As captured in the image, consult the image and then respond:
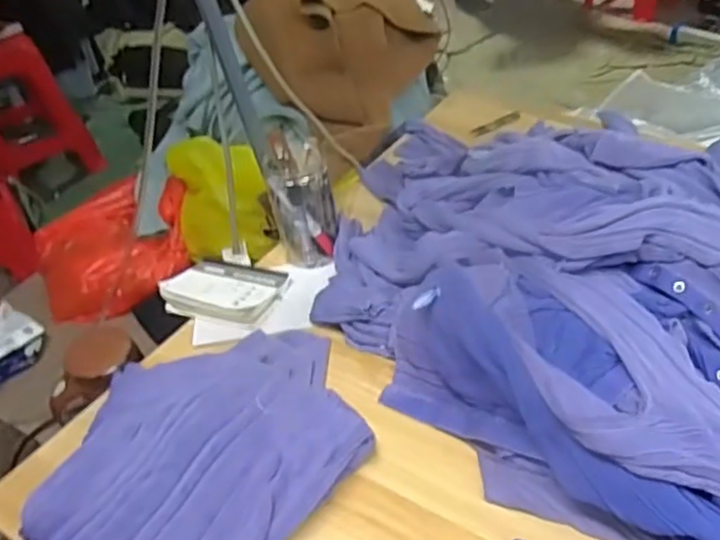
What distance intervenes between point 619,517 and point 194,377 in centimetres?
45.4

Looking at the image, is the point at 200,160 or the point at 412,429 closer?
the point at 412,429

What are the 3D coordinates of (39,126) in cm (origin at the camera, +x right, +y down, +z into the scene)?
(-118.0, -53.1, 268.0)

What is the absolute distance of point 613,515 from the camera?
1.808 feet

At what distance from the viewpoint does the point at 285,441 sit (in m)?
0.675

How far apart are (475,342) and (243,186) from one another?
507 mm

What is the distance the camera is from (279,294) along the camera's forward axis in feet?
2.899

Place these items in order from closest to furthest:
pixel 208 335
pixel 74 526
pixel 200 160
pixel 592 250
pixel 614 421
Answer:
pixel 614 421, pixel 74 526, pixel 592 250, pixel 208 335, pixel 200 160

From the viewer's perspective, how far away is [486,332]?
665 mm

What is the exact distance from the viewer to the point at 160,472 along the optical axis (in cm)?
64.2

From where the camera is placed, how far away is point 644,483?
1.758 feet

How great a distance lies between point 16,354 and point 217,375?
1.653ft

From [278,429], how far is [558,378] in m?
0.288

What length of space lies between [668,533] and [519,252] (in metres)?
0.335

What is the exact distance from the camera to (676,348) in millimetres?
624

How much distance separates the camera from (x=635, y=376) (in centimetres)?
59.4

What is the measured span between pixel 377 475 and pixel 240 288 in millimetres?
324

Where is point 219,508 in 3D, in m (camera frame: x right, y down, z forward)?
(-0.128, 0.220, 0.624)

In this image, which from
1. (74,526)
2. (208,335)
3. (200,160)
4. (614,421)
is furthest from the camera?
(200,160)

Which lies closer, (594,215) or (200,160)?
(594,215)

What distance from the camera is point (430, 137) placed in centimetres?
112.7

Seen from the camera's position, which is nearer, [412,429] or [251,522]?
[251,522]

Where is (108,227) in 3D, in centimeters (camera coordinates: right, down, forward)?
(-42.9, -7.2, 122.0)
